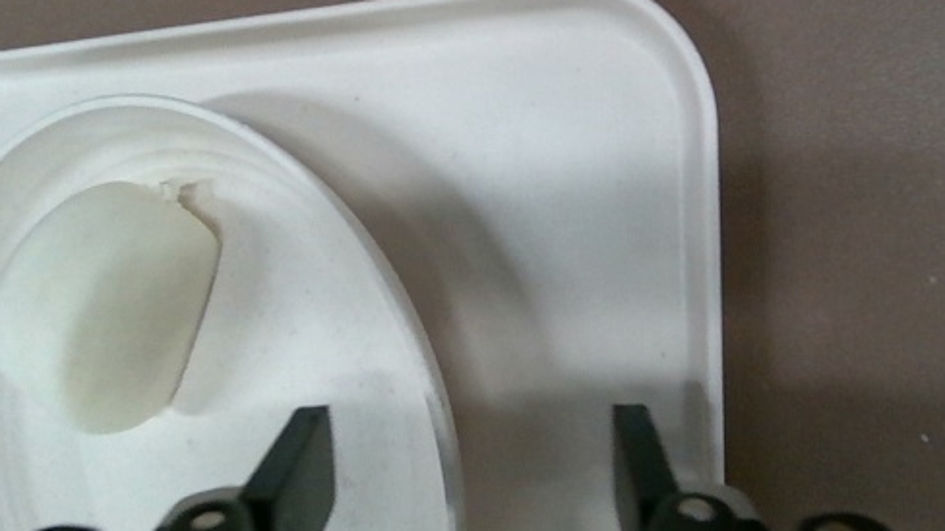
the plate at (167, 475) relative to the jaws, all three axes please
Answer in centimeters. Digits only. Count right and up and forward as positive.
[-9.3, -3.8, +5.3]
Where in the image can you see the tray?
(574, 202)
